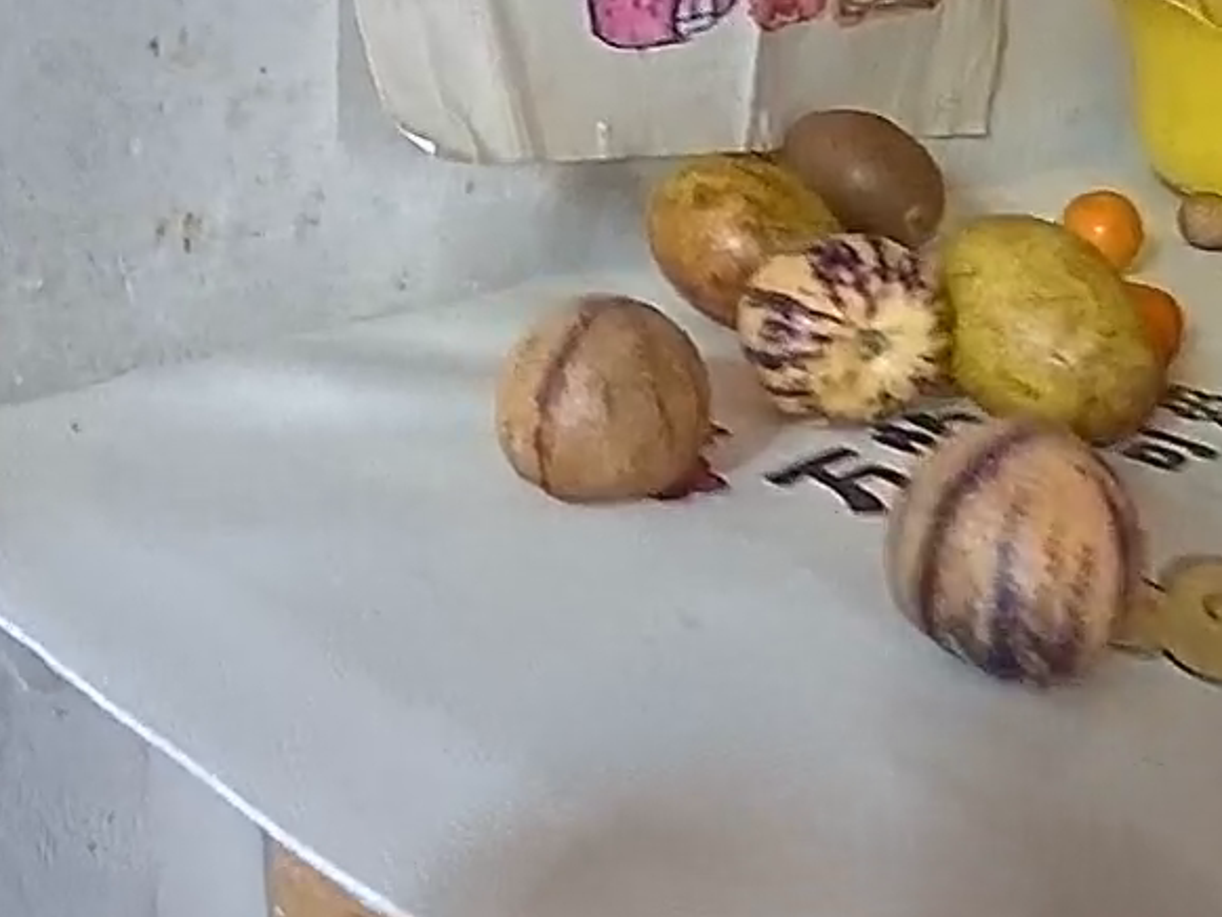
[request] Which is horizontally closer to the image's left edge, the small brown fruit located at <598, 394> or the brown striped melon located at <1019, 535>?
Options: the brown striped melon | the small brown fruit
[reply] the small brown fruit
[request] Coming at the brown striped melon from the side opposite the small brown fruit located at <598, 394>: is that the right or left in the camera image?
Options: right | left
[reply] right
